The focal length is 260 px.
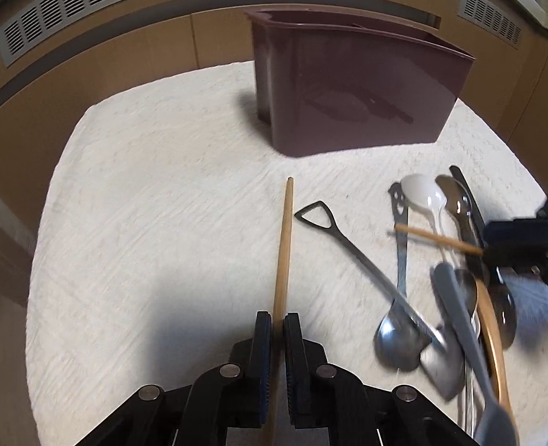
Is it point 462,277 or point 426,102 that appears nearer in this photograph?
point 462,277

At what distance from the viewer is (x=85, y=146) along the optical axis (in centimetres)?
22.1

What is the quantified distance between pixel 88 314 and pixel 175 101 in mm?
242

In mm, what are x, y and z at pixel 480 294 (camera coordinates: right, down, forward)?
(129, 40, 121)

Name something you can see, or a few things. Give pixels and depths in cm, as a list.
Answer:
- bench (156,201): 17.4 cm

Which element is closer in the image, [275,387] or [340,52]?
[275,387]

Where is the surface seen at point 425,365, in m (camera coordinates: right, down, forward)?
(0.081, 0.073, 0.106)

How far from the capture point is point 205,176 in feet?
0.615

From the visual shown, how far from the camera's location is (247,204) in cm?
17.1

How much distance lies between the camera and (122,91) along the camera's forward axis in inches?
12.56

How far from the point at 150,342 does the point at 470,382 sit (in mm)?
184

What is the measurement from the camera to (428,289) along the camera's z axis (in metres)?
0.135

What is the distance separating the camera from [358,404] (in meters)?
0.057

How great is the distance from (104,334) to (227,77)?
1.036ft

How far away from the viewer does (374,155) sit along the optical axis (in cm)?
20.4

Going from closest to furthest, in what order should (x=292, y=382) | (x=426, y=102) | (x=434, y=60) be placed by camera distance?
(x=292, y=382) → (x=434, y=60) → (x=426, y=102)

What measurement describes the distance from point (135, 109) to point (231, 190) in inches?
7.87

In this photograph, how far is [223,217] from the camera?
0.542 ft
